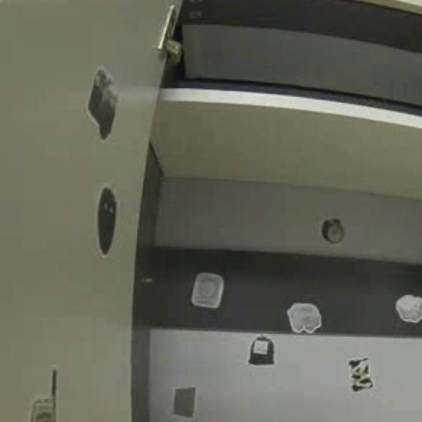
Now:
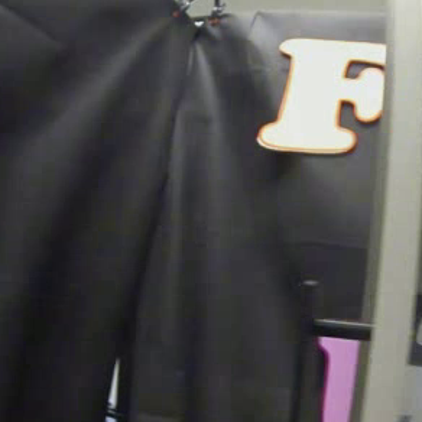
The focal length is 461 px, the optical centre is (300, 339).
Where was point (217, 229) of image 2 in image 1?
out of view
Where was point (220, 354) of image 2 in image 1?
out of view
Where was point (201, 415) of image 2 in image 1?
out of view
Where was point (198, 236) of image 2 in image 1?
out of view
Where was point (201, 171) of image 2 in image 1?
out of view
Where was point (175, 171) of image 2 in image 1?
out of view
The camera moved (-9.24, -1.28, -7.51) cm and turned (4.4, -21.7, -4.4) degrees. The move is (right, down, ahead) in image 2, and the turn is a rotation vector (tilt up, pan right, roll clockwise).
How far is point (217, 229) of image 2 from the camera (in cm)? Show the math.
Same point in image 1: out of view, so can't triangulate
Depth ≈ 78.4 cm
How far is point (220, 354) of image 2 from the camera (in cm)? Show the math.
Same point in image 1: out of view, so can't triangulate
Depth ≈ 80.4 cm
